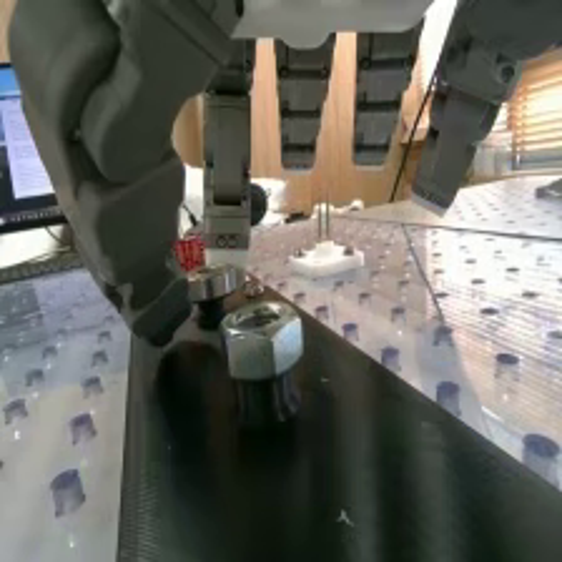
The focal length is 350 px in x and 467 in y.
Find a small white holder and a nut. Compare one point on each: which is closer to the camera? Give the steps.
Small white holder: pixel (329, 259), depth ≈ 21.8 cm
Nut: pixel (262, 339), depth ≈ 7.7 cm
Depths: 7.7 < 21.8
Closer to the camera: nut
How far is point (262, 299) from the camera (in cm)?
16.3
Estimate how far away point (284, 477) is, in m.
0.066
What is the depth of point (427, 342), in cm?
12.2
